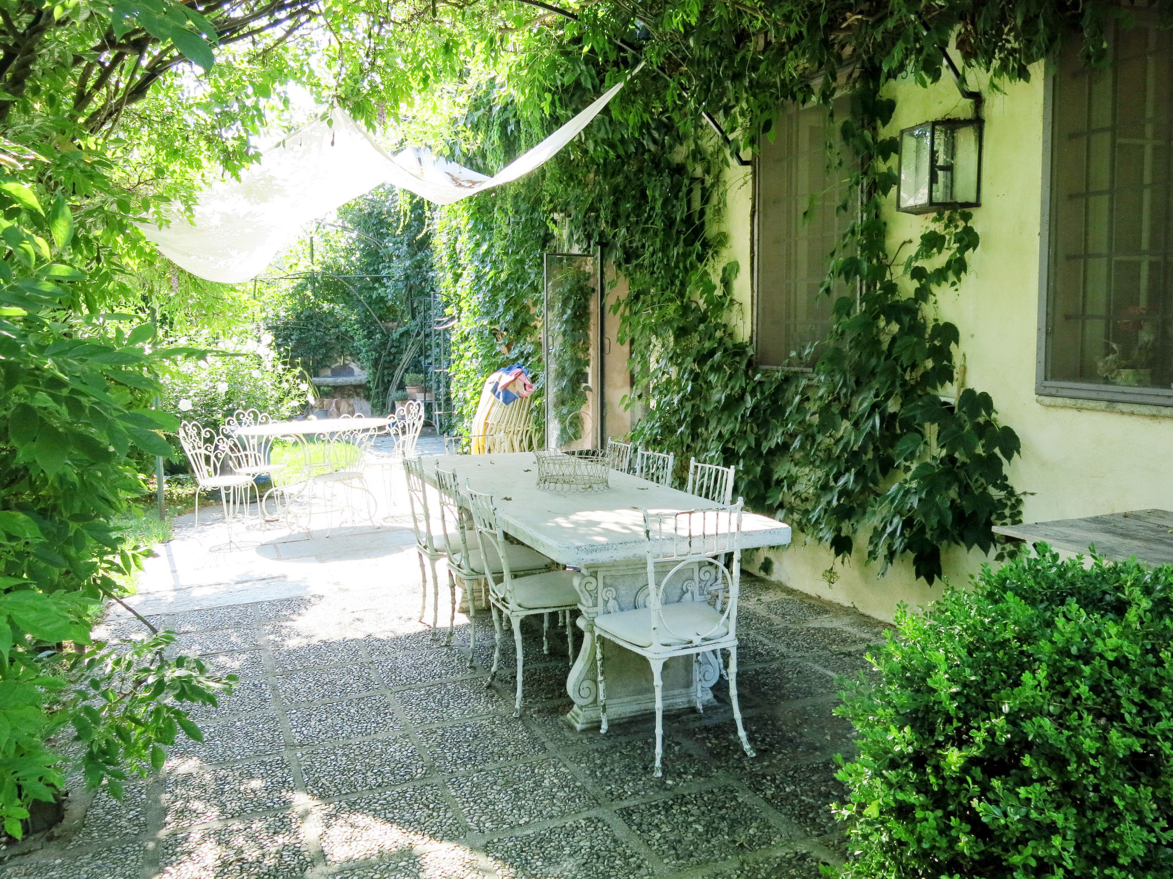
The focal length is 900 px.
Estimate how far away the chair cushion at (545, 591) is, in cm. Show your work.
Opposite edges: (512, 594), (574, 588)
Real span ≈ 26.4 cm
Span in the image = √((574 − 512)² + (594 − 588)²) = 62 px
Distance = focal length × real span / span in the image = 900 × 26.4 / 62 = 383.2 cm
